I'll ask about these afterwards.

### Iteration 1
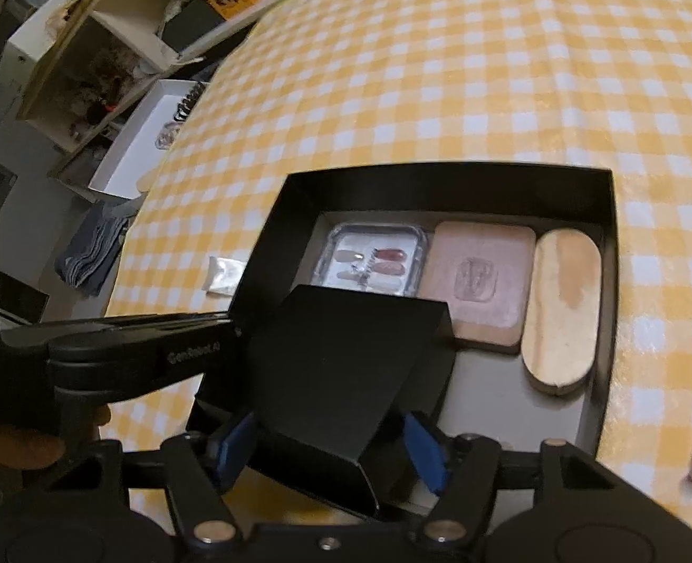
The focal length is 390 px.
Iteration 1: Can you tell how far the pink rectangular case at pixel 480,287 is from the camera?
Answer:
Roughly 0.210 meters.
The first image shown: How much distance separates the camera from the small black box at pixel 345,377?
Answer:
Roughly 0.154 meters.

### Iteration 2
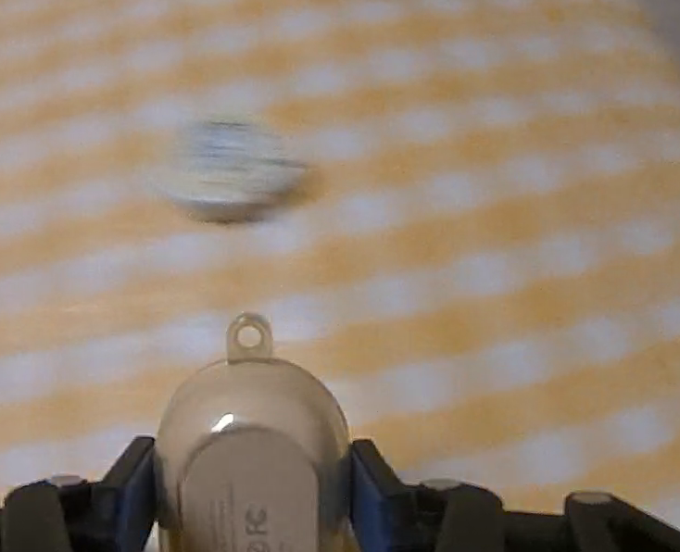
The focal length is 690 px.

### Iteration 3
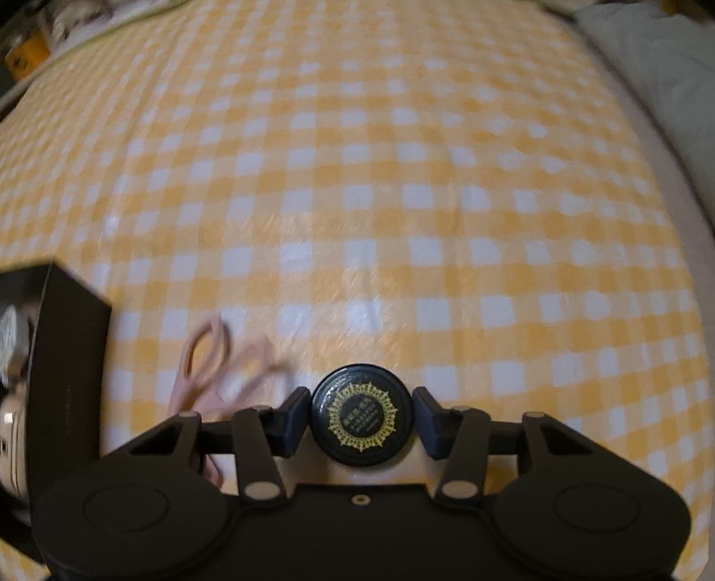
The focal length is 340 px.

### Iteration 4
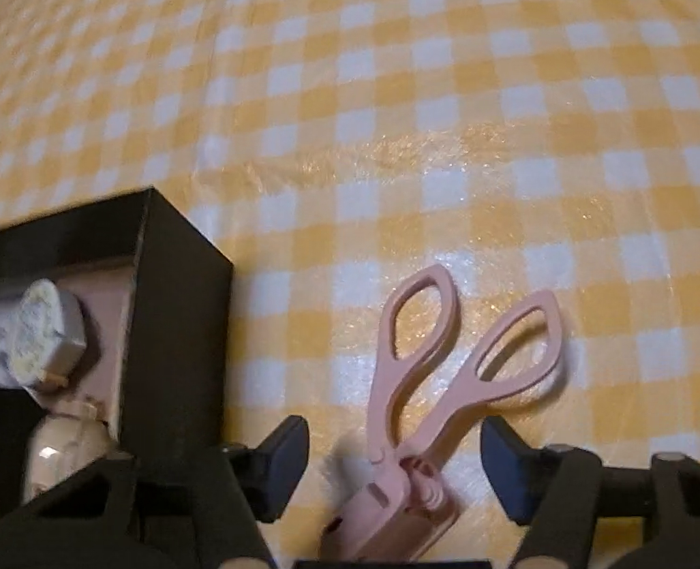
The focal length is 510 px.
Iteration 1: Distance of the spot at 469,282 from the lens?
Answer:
Roughly 0.214 meters.
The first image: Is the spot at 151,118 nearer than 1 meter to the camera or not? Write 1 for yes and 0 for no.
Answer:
1
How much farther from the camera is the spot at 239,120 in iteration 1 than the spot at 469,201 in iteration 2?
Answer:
0.151 meters.
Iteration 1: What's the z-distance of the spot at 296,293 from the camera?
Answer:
Roughly 0.224 meters.
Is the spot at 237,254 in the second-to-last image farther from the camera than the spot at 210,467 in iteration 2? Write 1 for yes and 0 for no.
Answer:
1
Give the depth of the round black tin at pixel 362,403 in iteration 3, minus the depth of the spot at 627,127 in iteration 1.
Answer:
-0.083 meters.
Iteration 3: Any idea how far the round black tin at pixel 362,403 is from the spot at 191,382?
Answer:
Roughly 0.102 meters.
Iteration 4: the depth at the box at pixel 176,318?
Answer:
Roughly 0.179 meters.
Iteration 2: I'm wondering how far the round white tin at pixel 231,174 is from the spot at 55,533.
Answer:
Roughly 0.207 meters.
